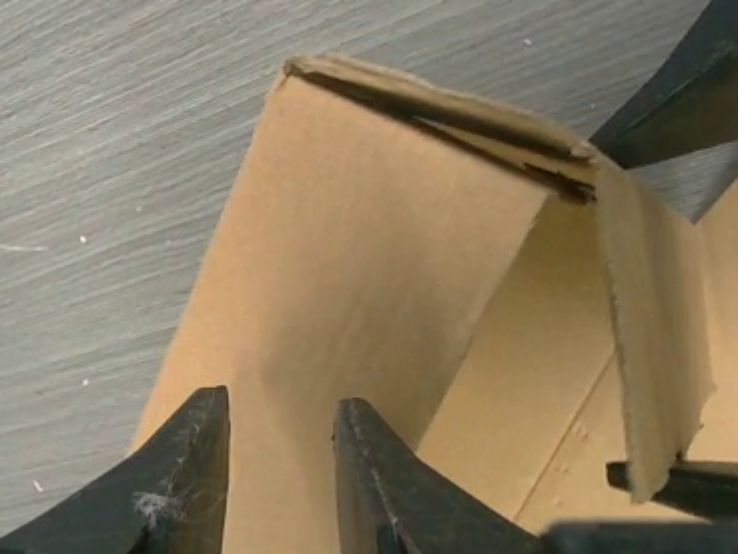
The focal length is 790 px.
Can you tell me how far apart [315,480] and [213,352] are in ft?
0.111

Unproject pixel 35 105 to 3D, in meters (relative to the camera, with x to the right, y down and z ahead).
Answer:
(-0.167, -0.086, 0.381)

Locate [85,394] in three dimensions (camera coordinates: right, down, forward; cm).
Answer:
(-14.5, 6.0, 38.8)

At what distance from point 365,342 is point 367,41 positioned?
0.695ft

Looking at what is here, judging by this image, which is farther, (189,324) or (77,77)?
(77,77)

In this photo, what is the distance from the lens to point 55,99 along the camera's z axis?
1.238 ft

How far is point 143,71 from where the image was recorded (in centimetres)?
36.2

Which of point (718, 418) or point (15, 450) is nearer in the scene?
point (718, 418)

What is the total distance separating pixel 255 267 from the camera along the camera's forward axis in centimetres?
15.9

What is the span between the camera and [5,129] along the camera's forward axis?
388 millimetres

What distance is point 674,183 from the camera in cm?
30.5

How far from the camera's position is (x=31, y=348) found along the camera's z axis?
0.395 m

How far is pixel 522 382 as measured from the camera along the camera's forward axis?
313 millimetres

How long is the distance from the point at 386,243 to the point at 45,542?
0.089 m

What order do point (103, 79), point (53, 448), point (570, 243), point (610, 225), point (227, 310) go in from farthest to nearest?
point (53, 448) > point (103, 79) > point (570, 243) > point (227, 310) > point (610, 225)

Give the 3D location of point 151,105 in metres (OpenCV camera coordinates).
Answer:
(-0.102, -0.080, 0.363)

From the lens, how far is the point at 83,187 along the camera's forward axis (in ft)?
1.239

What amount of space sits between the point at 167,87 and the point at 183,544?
0.305 metres

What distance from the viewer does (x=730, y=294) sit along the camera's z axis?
300 mm

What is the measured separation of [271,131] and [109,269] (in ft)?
0.809

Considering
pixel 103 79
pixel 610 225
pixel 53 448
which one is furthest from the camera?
pixel 53 448

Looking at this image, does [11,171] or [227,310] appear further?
[11,171]

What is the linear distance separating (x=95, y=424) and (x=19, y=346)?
0.060m
